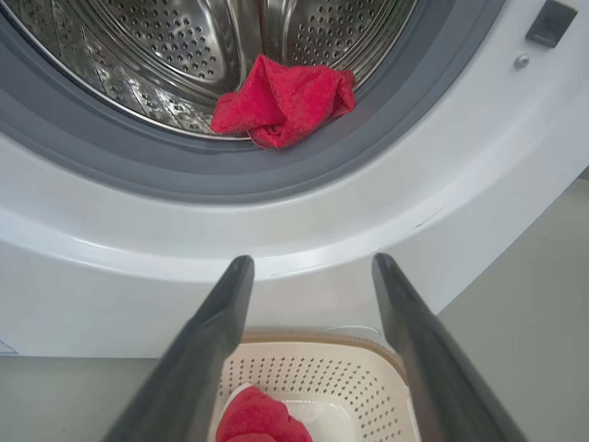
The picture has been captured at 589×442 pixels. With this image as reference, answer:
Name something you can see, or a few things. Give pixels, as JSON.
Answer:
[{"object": "grey rubber ring", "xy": [279, 174]}]

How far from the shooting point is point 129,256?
0.264 meters

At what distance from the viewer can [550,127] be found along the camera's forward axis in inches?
7.39

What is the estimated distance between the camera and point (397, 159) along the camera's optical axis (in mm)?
222

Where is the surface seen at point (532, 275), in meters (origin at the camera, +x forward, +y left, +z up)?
(0.682, -0.571, -0.133)

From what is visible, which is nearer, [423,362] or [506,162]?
[423,362]

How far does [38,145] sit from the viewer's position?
0.630ft

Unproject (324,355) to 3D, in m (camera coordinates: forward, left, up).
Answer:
(0.365, -0.037, -0.162)

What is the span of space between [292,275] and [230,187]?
0.103 metres

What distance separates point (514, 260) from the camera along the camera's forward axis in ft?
2.314

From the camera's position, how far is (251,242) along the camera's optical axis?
274 millimetres

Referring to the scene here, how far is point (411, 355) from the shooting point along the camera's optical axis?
0.071m

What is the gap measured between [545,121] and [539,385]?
53.5 cm

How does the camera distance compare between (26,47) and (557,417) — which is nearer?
(26,47)

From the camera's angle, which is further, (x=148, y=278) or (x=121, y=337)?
(x=121, y=337)

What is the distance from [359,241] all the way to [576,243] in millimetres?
925

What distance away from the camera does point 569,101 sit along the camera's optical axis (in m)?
0.176

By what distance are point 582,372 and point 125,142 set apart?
810 millimetres
